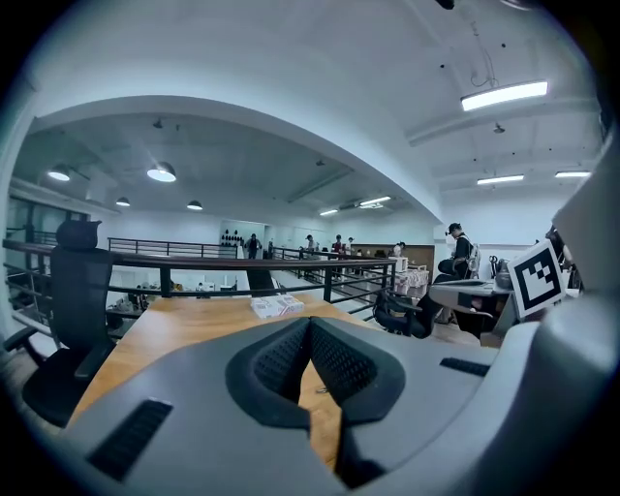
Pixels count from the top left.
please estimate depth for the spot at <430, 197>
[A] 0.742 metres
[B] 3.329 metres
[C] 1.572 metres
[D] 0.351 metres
[B]
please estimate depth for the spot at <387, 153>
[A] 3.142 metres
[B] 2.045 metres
[B]
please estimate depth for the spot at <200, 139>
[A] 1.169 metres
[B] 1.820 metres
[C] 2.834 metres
[C]
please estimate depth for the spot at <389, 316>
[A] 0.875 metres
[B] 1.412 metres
[B]
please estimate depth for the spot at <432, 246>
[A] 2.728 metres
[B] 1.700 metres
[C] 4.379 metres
[C]
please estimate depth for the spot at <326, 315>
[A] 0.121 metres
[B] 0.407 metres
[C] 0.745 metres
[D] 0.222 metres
[C]
